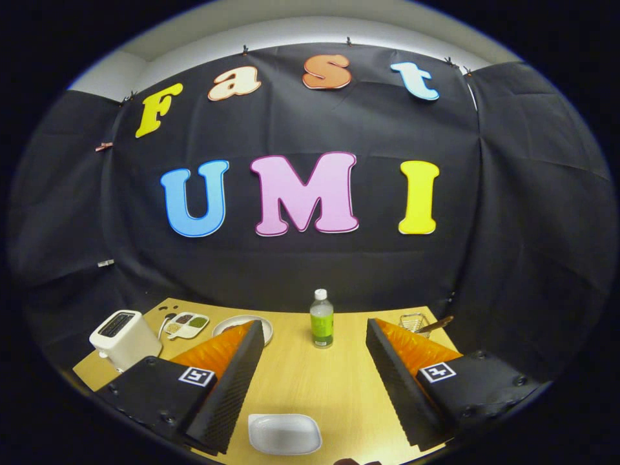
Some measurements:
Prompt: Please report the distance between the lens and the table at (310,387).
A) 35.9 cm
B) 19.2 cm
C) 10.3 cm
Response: A

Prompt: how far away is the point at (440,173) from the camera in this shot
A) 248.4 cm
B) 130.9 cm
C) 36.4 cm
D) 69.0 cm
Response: D

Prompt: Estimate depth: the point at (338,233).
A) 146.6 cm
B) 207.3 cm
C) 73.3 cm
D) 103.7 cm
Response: C

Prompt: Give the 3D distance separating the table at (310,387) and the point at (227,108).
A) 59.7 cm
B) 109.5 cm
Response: B

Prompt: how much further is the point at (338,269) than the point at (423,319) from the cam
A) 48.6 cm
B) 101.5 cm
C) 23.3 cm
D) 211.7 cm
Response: C

